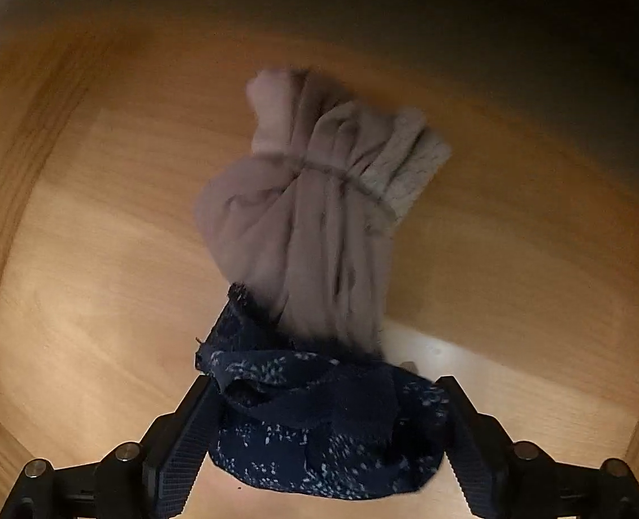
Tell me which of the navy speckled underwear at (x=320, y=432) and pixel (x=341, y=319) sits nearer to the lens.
navy speckled underwear at (x=320, y=432)
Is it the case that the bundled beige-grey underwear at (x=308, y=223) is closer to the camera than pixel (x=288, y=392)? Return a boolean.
False
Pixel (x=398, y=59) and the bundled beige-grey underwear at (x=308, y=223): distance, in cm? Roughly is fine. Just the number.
12
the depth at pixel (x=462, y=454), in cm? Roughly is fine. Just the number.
8
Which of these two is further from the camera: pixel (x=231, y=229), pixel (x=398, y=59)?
pixel (x=398, y=59)
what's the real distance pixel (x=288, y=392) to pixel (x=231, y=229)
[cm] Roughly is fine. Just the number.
7
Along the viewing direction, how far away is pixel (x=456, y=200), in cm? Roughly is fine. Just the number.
15
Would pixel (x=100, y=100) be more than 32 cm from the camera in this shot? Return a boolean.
False
